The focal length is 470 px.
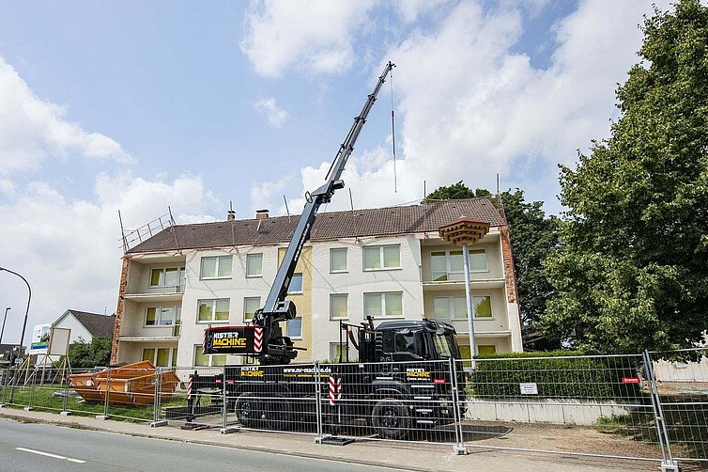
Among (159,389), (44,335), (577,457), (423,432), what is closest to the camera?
(577,457)

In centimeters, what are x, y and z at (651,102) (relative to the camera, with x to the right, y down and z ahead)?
(723, -323, 1147)

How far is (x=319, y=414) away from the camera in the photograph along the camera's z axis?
434 inches

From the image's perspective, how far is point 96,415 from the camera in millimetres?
15839

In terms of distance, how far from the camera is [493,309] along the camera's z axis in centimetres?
2651

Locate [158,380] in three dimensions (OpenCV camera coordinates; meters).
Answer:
(-5.93, 4.37, 14.23)

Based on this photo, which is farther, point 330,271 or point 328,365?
point 330,271

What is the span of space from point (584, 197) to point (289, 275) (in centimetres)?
919

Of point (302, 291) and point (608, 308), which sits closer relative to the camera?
point (608, 308)

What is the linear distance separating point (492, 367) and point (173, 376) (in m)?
12.0

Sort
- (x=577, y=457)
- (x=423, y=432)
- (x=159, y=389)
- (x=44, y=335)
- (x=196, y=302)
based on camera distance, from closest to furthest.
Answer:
(x=577, y=457) < (x=423, y=432) < (x=159, y=389) < (x=196, y=302) < (x=44, y=335)

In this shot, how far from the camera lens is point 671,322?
961cm

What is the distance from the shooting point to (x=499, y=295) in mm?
26714

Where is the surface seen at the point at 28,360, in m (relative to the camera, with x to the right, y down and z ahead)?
(-16.77, 6.41, 24.21)

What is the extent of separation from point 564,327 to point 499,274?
48.7 ft

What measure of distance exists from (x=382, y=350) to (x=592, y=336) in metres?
5.13

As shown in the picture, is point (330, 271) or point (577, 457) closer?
point (577, 457)

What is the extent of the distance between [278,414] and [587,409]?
790 centimetres

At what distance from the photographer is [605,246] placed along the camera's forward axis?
441 inches

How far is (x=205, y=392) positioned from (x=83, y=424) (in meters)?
4.13

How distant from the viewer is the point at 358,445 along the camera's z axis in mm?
10370

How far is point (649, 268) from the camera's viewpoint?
9511mm

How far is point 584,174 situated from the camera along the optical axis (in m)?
12.3
